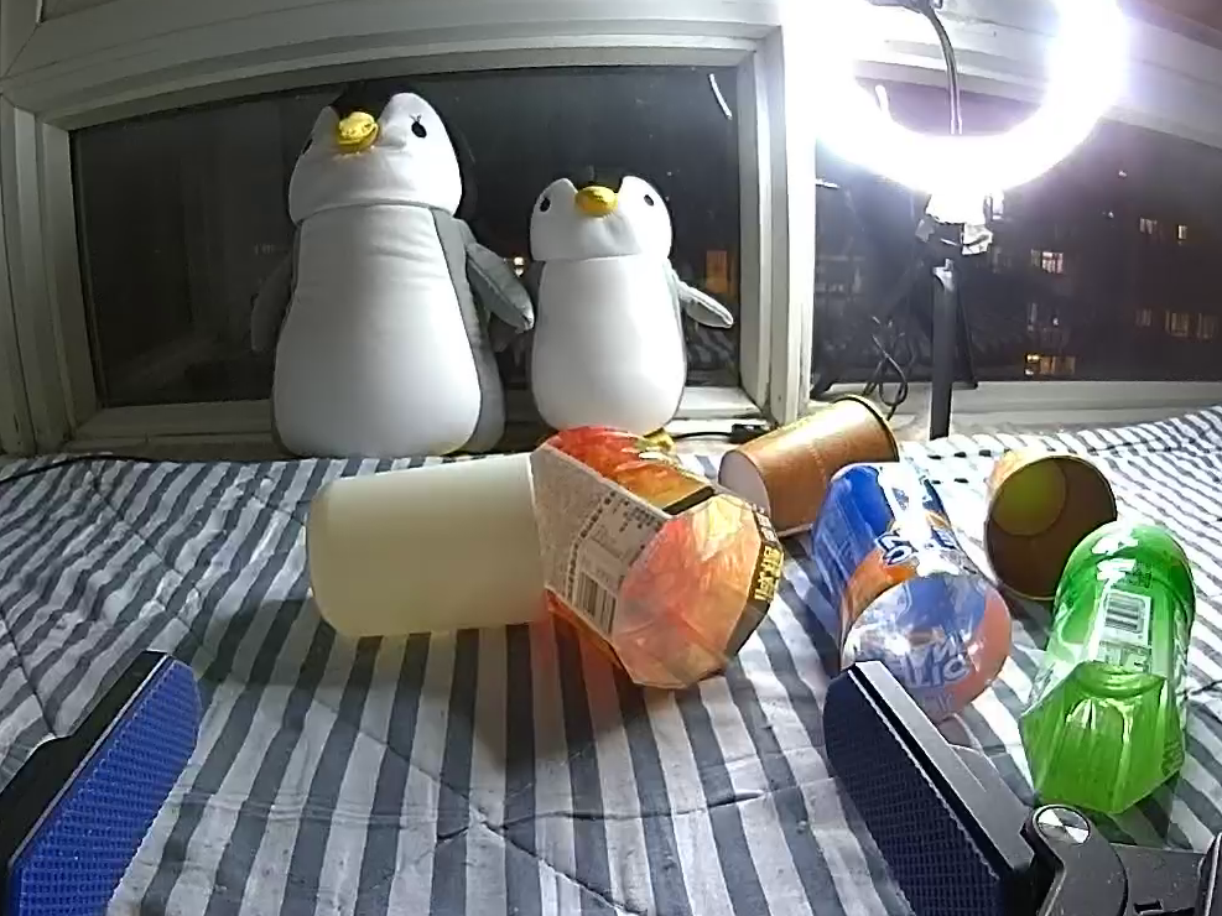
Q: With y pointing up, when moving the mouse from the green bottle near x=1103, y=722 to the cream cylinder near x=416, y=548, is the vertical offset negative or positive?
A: Positive
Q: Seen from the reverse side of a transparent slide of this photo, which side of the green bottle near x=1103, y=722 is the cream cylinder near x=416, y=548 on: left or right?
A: Right
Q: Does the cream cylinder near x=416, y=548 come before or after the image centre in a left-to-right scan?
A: Before
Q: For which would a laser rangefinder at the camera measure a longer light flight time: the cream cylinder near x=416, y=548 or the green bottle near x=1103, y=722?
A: The cream cylinder
